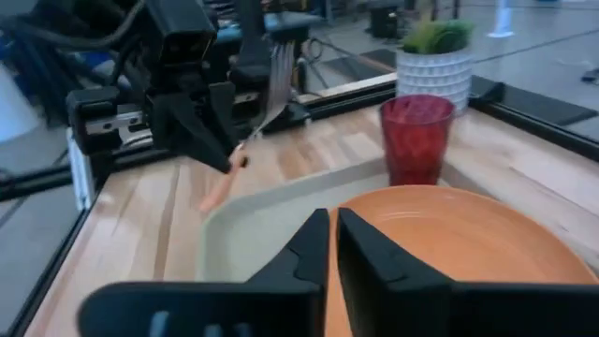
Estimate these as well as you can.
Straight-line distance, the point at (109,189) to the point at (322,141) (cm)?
roughly 41.5 cm
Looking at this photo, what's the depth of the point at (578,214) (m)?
roughly 0.332 m
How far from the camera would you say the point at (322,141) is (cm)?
roughly 58.5 cm
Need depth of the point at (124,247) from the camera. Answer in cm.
roughly 41.5 cm
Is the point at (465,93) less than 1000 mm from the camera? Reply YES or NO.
YES
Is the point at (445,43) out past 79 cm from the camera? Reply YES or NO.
NO
